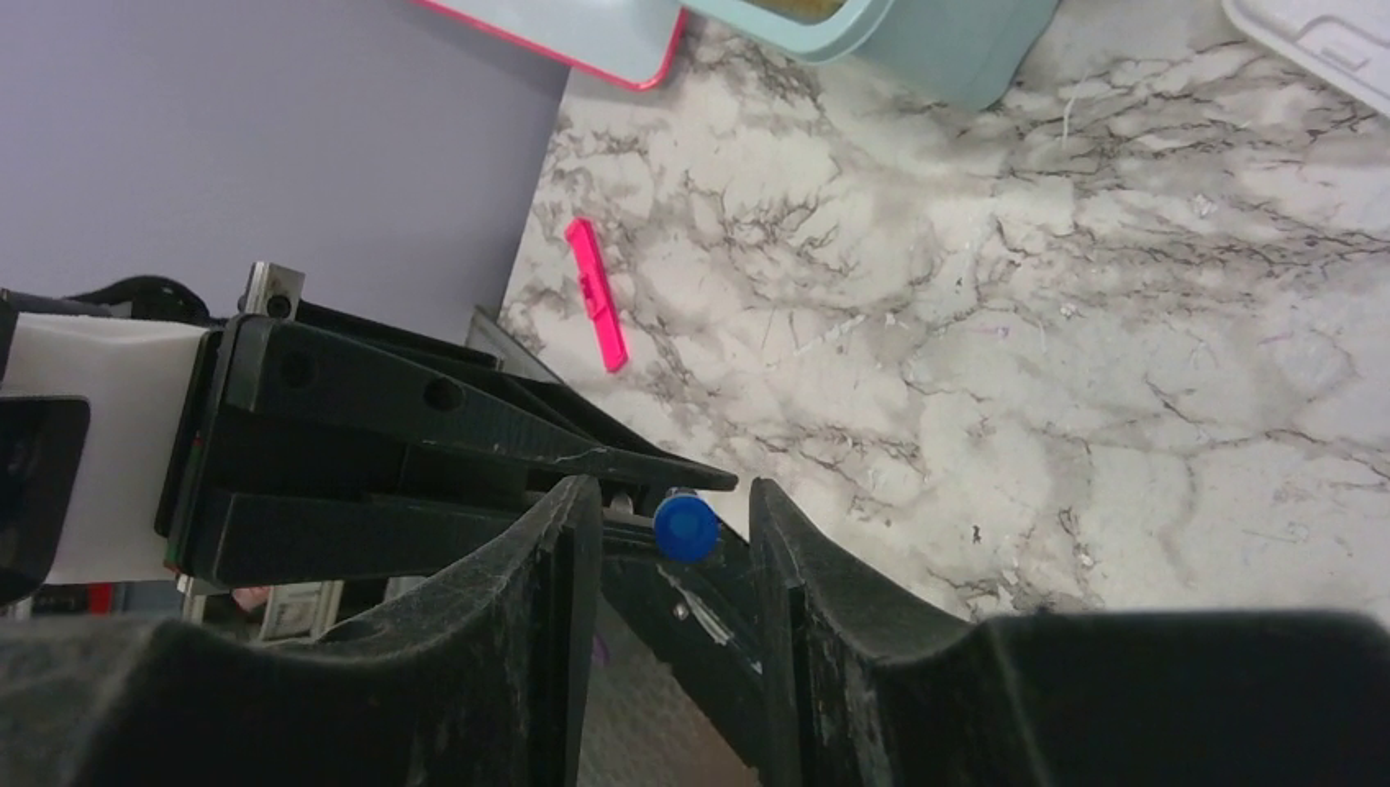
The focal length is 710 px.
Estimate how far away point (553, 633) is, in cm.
10.1
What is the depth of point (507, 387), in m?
0.216
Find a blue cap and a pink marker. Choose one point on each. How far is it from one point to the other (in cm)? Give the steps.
Blue cap: pixel (682, 520), depth ≈ 15.0 cm
Pink marker: pixel (581, 236), depth ≈ 66.0 cm
Difference across the image ≈ 20.5 cm
Depth difference = 66.0 − 15.0 = 51.0 cm
Total distance = √(difference across the image² + depth difference²) = √(20.5² + 51.0²) = 55.0 cm
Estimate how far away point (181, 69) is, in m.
0.600
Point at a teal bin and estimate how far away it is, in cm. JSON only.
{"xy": [953, 45], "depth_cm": 32.4}
